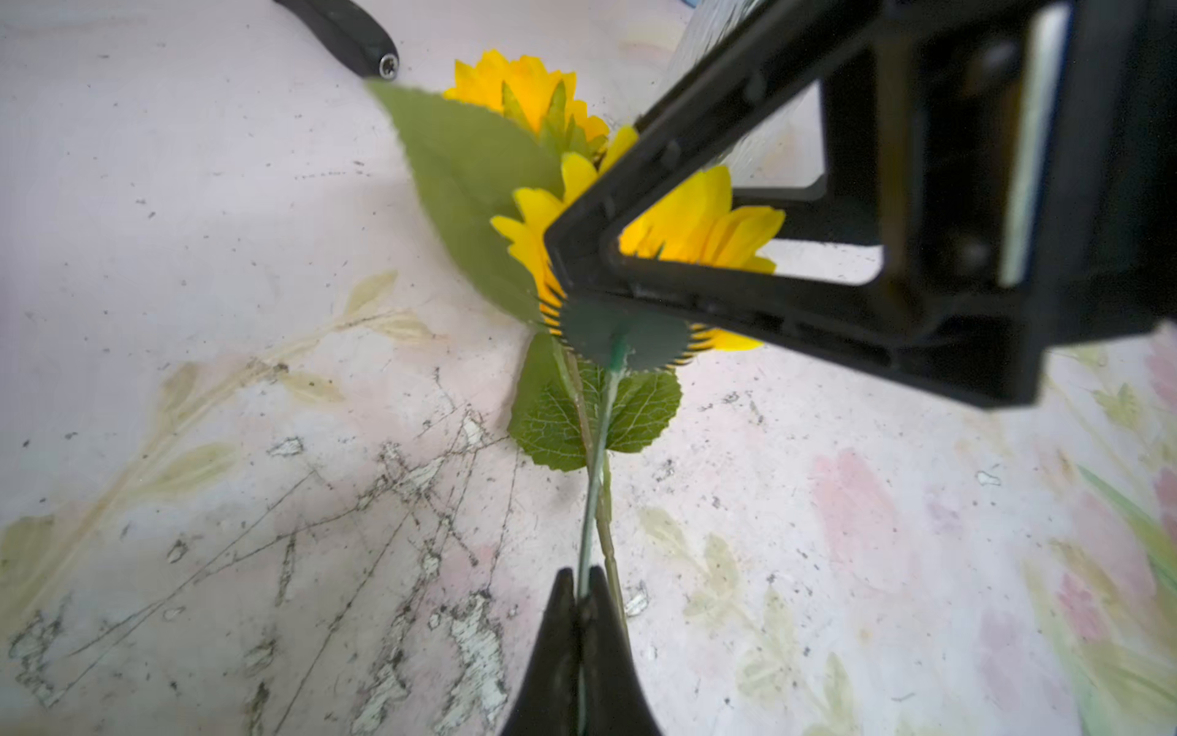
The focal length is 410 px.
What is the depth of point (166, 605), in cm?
13.0
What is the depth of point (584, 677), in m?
0.067
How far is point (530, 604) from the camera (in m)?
0.156
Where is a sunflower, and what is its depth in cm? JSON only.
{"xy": [496, 78], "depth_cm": 15.0}
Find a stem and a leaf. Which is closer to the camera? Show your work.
Stem: at (618, 356), depth ≈ 11.6 cm
Leaf: at (308, 387), depth ≈ 16.5 cm
Depths: 11.6 < 16.5
Closer to the camera: stem
